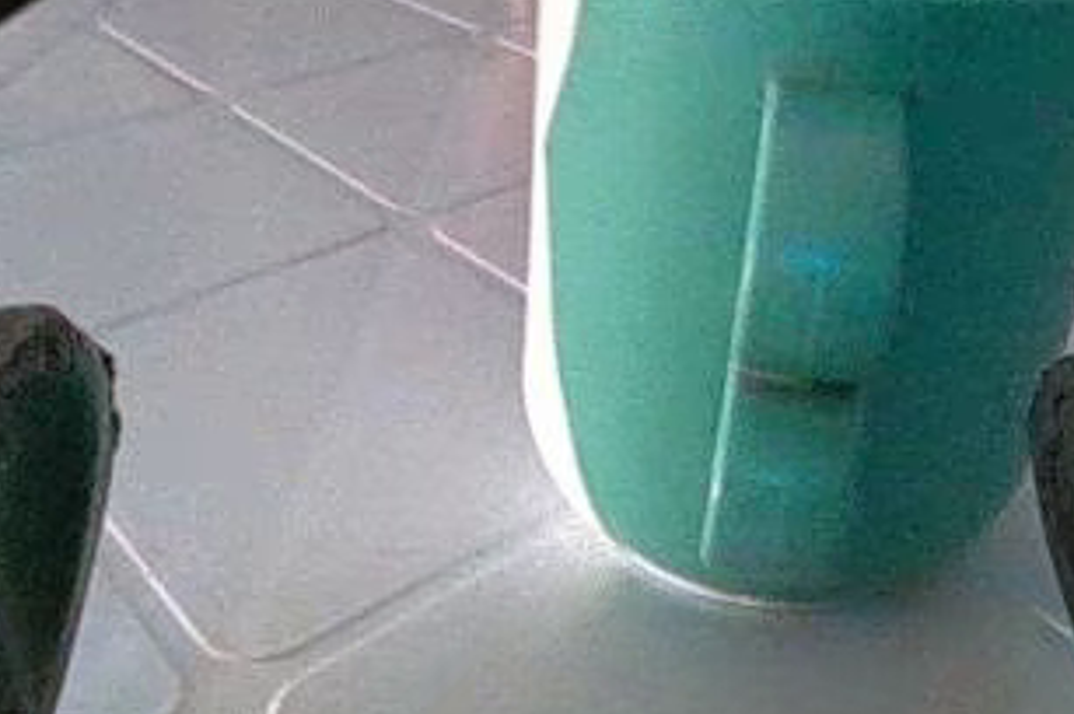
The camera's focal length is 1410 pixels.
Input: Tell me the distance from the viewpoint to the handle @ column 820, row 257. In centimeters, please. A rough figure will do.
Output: 15 cm
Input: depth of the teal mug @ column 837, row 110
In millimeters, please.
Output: 158 mm
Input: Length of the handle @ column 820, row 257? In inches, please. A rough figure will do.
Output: 2 in
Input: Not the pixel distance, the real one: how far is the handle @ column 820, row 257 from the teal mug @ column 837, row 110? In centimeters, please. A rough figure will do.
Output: 2 cm
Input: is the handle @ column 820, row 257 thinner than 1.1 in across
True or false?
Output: true
